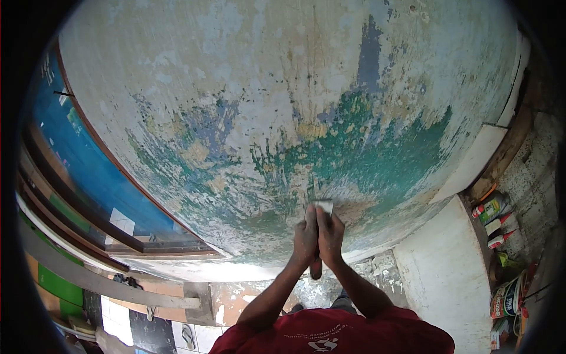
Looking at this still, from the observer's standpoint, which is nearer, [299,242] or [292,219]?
[299,242]

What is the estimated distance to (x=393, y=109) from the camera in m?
0.226

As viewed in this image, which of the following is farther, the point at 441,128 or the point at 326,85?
the point at 441,128

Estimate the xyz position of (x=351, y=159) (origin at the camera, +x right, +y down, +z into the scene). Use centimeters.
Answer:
(10.2, -4.1, 30.6)

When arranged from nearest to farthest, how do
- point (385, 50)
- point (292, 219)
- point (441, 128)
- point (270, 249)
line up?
point (385, 50) < point (441, 128) < point (292, 219) < point (270, 249)

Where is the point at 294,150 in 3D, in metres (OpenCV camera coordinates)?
(0.001, -0.049, 0.269)

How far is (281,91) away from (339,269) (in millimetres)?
355

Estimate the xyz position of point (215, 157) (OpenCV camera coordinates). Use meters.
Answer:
(-0.115, -0.038, 0.250)

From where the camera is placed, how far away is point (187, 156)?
0.236m

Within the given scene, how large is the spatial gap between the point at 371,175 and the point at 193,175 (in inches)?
13.36

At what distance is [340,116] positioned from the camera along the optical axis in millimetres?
230

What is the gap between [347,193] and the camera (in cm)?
39.7

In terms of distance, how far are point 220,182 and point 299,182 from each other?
142mm

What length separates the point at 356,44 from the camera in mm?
148

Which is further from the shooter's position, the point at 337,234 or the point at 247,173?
the point at 337,234

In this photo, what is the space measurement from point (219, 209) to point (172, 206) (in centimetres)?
10.9

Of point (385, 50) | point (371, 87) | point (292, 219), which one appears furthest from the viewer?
point (292, 219)

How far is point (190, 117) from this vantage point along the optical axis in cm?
18.8

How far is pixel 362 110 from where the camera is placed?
224 millimetres

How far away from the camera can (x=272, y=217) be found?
1.402 ft

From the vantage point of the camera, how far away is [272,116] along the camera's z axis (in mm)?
216

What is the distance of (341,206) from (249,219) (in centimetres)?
22.7

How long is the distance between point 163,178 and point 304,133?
25.1cm
